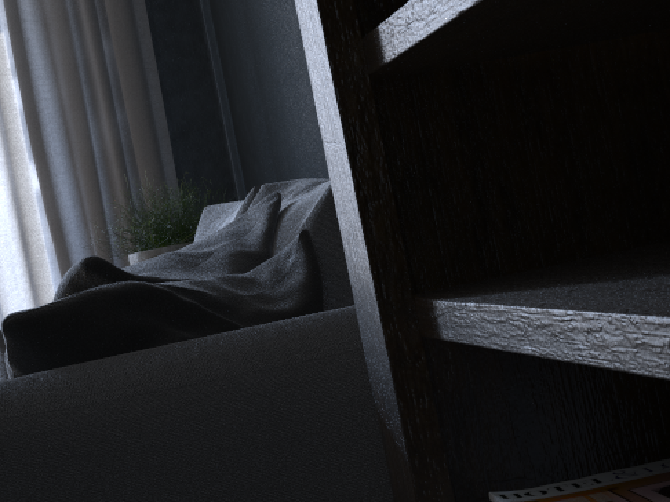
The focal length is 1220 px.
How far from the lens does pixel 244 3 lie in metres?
3.74

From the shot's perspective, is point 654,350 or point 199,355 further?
point 199,355

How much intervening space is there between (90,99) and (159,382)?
329cm

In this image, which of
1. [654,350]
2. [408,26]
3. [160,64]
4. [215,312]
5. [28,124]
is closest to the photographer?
[654,350]

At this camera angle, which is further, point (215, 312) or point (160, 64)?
point (160, 64)

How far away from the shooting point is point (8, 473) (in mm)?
1117

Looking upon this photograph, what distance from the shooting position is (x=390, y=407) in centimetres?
109

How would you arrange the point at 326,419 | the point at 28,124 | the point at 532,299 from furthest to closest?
1. the point at 28,124
2. the point at 326,419
3. the point at 532,299

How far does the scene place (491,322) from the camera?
34.8 inches

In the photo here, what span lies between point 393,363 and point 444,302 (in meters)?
0.10

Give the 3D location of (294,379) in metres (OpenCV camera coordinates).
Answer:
(-0.04, 0.13, 1.21)

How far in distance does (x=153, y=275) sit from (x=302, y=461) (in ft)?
1.75

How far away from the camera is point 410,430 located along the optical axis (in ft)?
3.49

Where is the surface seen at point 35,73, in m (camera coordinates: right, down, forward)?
(-1.07, -0.63, 4.28)

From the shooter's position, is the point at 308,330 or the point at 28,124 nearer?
the point at 308,330

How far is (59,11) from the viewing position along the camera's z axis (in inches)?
169

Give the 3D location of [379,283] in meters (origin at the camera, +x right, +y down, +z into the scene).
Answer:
(0.04, 0.03, 1.06)

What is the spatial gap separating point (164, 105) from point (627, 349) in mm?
4034

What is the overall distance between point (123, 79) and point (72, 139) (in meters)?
0.28

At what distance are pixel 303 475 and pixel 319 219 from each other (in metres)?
0.47

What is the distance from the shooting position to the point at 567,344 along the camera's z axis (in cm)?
76

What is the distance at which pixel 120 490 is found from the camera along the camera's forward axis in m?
1.14

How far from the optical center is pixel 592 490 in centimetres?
98
